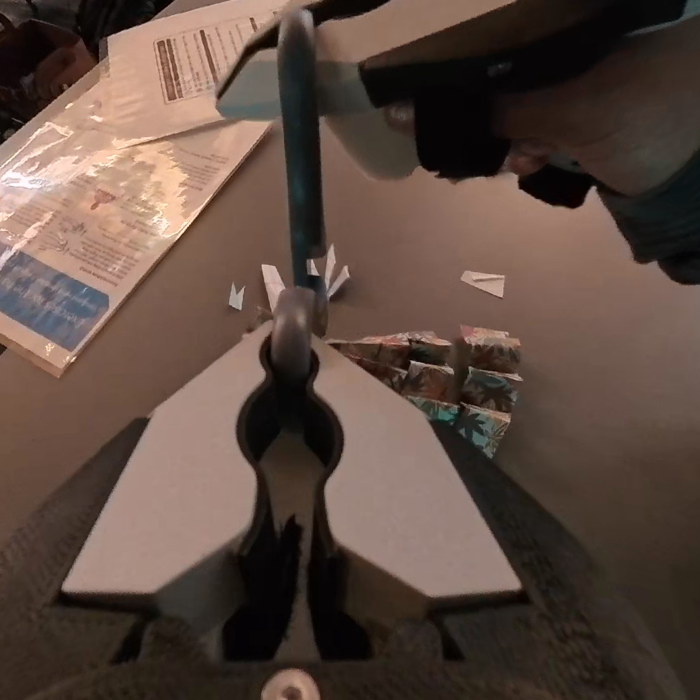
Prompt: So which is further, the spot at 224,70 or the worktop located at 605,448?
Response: spot at 224,70

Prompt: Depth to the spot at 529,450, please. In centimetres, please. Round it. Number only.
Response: 28

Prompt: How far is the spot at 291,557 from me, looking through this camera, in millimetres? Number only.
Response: 248

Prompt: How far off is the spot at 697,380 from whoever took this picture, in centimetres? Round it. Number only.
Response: 30

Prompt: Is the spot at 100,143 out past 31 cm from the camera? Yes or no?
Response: Yes.

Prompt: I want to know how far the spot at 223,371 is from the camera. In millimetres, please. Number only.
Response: 107

